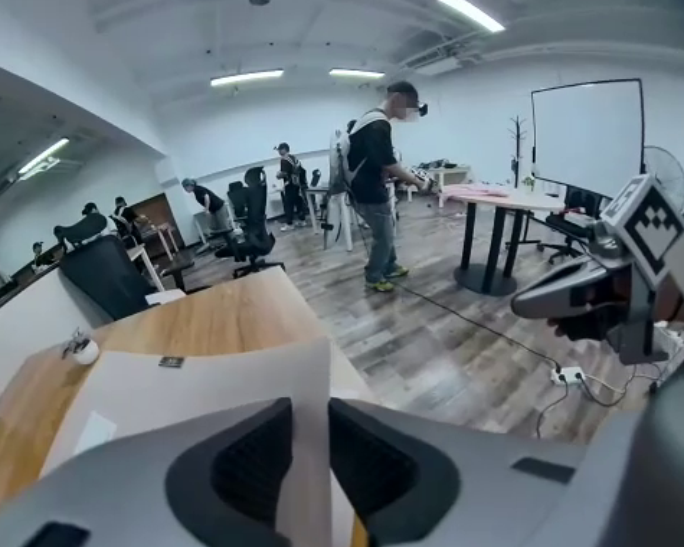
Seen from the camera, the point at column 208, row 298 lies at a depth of 0.49 meters.
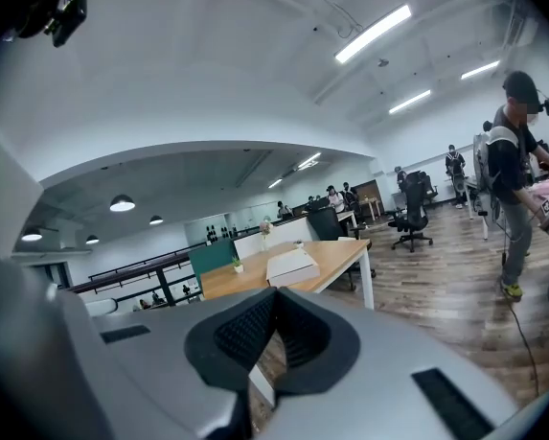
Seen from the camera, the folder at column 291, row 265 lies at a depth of 0.70 meters.
